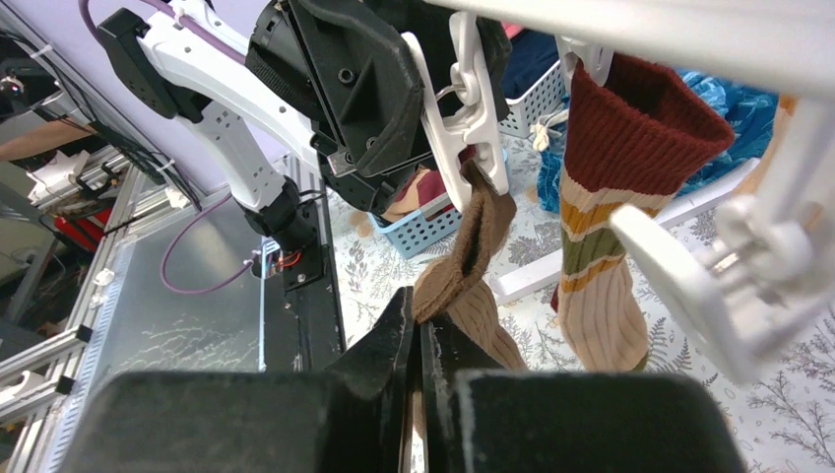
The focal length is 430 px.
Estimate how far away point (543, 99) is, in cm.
68.7
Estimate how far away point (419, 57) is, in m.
0.109
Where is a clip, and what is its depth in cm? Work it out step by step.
Position in the image: (468, 128)
Edges: (421, 120), (493, 104)
Apparent size = sqrt((493 - 421)^2 + (120 - 104)^2) = 74 px
Actual size: about 2.0 cm
Distance = focal length * actual size / apparent size = 430 * 2.0 / 74 = 11.6 cm
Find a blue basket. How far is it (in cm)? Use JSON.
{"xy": [413, 234], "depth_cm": 61.1}
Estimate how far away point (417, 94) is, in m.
0.109
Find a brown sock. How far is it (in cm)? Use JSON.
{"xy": [453, 291], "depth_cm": 11.6}
